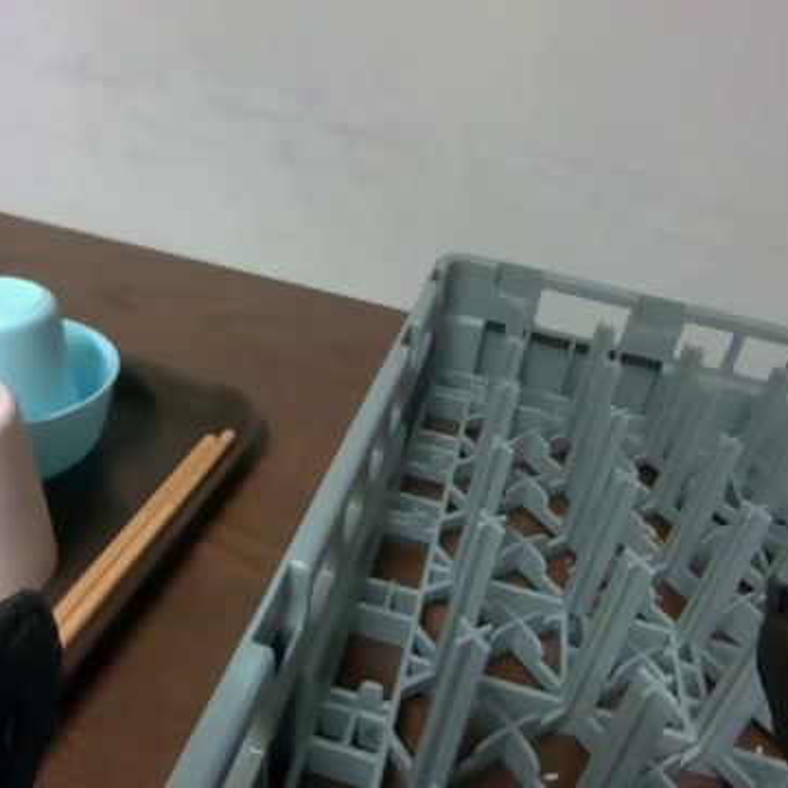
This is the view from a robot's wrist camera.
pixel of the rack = [620, 504]
